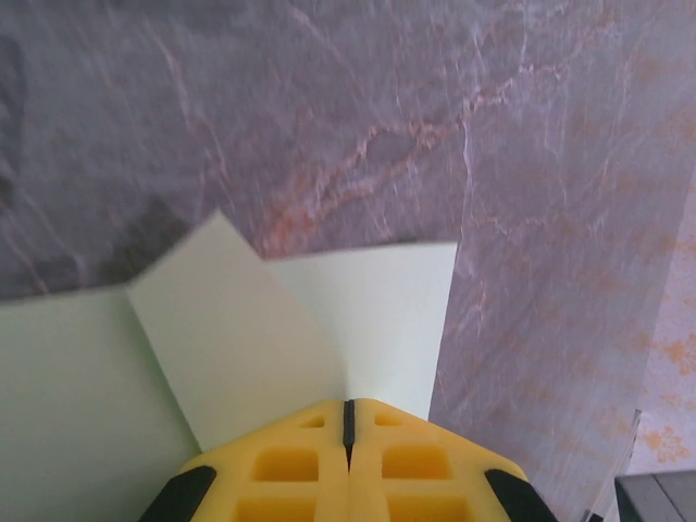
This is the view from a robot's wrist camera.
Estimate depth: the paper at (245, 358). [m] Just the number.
0.07
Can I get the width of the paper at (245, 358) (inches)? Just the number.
1
